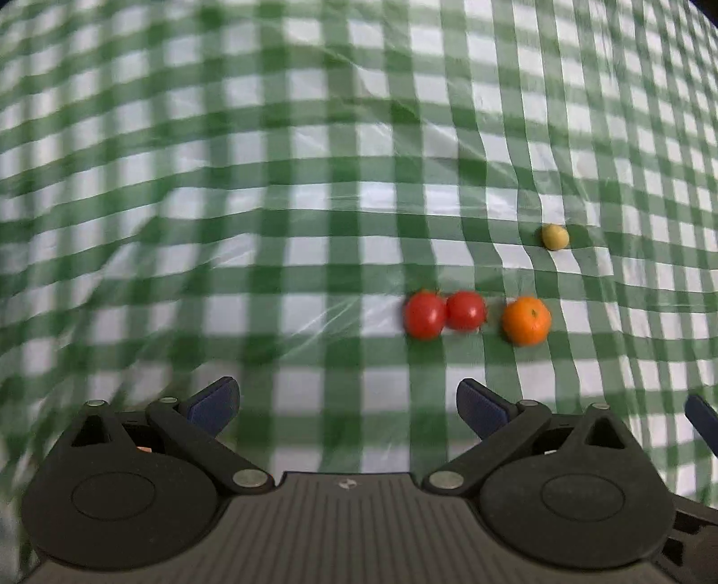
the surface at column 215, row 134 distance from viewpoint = 11 inches
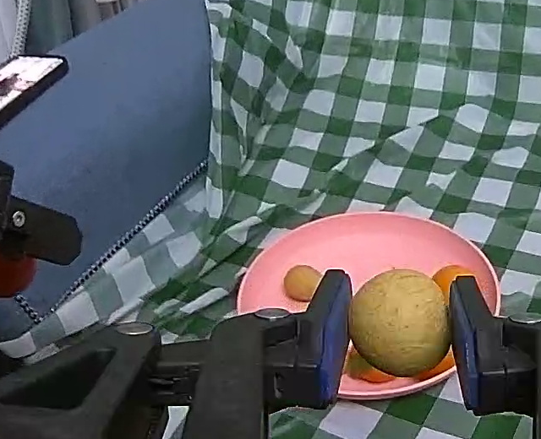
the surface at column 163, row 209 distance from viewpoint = 24 inches
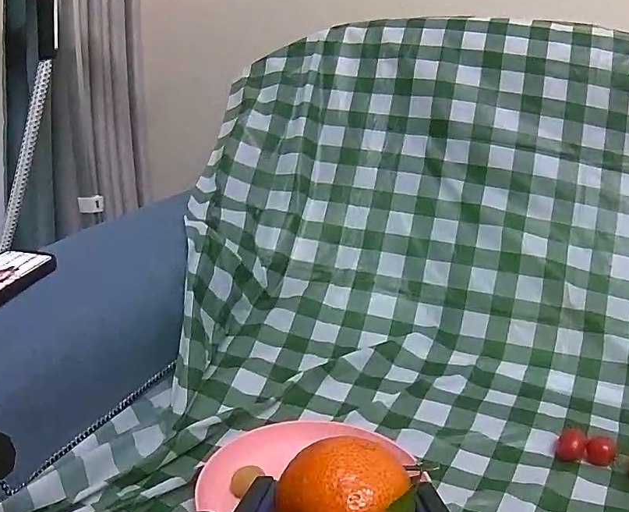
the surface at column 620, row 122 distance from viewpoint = 28 inches
